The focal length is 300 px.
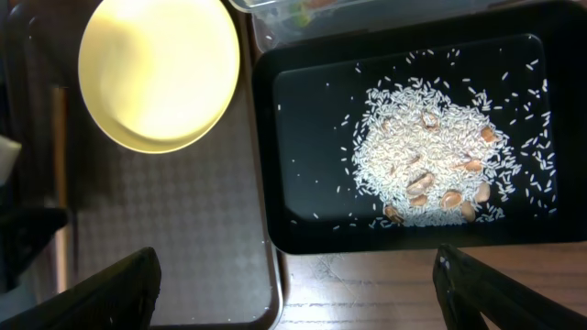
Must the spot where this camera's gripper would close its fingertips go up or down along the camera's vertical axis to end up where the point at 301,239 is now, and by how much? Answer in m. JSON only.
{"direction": "down", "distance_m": 0.040}

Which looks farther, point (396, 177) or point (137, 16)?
point (137, 16)

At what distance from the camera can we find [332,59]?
0.937 feet

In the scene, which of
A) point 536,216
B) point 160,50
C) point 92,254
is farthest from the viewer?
point 92,254

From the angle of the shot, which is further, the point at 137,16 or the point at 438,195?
the point at 137,16

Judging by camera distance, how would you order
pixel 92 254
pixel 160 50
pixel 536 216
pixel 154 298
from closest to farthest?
pixel 154 298, pixel 536 216, pixel 160 50, pixel 92 254

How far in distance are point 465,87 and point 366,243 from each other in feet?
0.553

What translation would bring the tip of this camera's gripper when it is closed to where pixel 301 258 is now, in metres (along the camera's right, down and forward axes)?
(0.011, 0.063, 0.211)

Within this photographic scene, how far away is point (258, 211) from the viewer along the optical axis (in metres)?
0.311

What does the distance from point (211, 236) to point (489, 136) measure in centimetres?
29.0

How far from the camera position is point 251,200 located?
1.024ft

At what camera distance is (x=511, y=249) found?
27.0 cm

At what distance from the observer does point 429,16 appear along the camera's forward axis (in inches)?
9.60

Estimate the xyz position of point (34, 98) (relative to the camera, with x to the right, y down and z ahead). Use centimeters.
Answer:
(-30.9, -7.9, 35.6)

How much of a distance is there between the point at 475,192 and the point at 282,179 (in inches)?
7.11

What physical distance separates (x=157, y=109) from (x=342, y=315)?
11.57 inches

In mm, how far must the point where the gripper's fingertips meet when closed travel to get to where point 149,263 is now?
44

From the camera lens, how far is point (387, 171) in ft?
0.933

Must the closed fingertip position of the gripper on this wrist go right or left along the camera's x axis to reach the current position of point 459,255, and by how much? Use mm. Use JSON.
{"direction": "right", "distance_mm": 49}

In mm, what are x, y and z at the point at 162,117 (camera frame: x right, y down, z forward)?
(-140, -50, 325)

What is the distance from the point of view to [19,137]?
14.01 inches

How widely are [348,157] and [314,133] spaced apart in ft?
0.134

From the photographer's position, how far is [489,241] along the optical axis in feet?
0.805

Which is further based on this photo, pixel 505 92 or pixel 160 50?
pixel 160 50

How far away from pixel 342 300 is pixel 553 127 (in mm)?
249

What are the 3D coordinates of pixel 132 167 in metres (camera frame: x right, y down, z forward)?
(-0.180, 0.004, 0.337)

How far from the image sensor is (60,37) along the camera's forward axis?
1.139 ft
